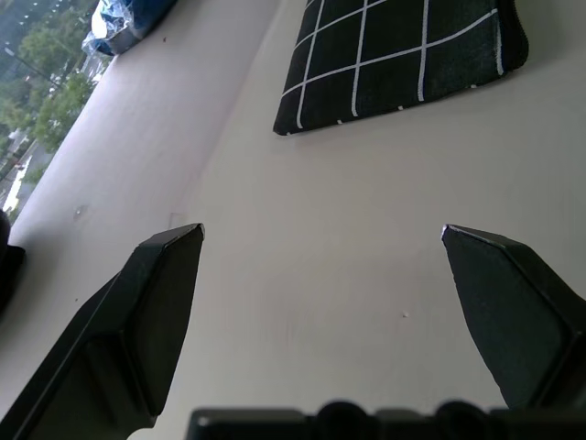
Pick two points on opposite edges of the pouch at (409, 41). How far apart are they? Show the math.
Physical span ≈ 13.0 cm
Edges: (288, 70), (517, 17)
Span in the image = √((517 − 288)² + (70 − 17)²) = 235 px
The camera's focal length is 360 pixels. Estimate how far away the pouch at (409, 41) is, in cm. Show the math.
Depth = focal length × physical span / span in the image = 360 × 13.0 / 235 = 19.9 cm
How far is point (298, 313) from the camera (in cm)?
16.9
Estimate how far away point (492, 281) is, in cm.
8.0
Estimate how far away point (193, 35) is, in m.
0.407
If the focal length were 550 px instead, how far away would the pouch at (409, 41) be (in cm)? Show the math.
Depth = focal length × physical span / span in the image = 550 × 13.0 / 235 = 30.4 cm
